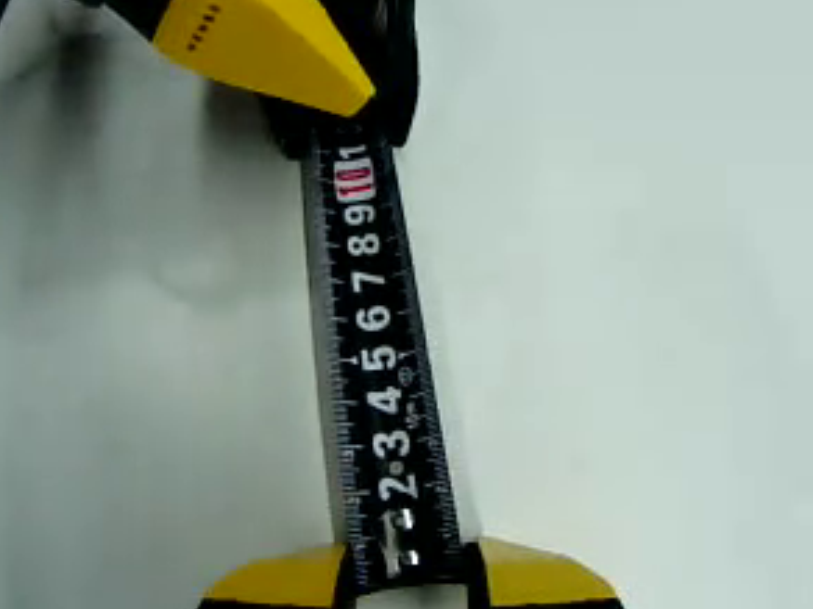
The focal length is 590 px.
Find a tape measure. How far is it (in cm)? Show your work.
Pixel: (380, 404)
Opposite edges: (321, 365), (423, 348)
Apparent size = sqrt((423 - 321)**2 + (365 - 348)**2) = 103 px
True size ~ 2.3 cm
Distance = focal length * true size / apparent size = 590 * 2.3 / 103 = 13.2 cm
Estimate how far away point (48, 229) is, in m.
0.165
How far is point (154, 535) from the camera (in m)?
0.127
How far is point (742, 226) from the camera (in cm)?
15.7
